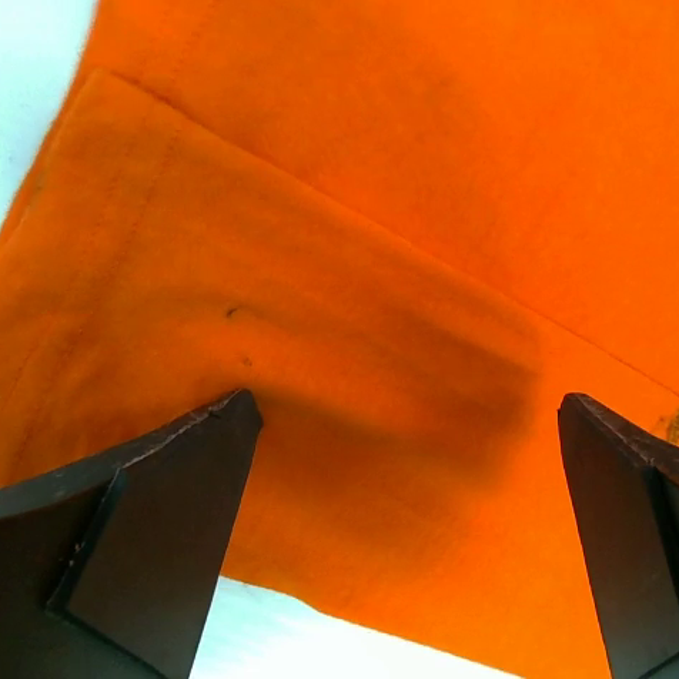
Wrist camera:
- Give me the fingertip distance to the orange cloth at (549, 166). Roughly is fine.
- 8 centimeters
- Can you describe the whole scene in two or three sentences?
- Orange fabric with stitched seams or folded edges fills most of the view, resting on a whitish surface that shows at the upper left and along the bottom. Two dark gripper fingers come in from the lower left and lower right, and a soft shadow falls on the fabric between them. A small part of something yellowish and dark is just visible at the right edge.
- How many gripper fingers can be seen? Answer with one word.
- Two
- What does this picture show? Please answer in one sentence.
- A bright orange piece of fabric lies on a pale surface, with the two dark fingers of a gripper reaching in from the bottom corners.
